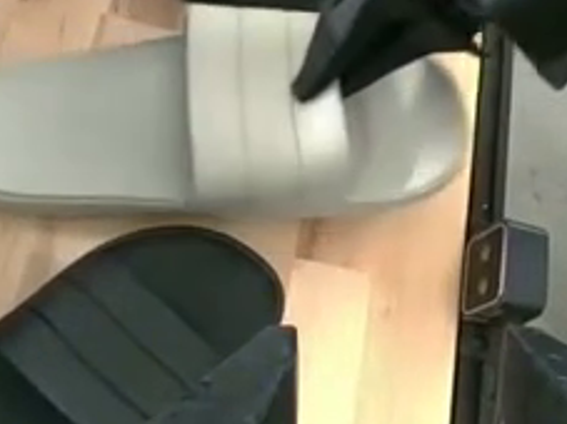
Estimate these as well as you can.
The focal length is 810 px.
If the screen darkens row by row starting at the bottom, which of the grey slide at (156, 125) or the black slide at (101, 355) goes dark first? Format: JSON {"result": "the black slide"}
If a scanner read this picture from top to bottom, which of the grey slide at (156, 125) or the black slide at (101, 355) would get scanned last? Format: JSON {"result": "the black slide"}
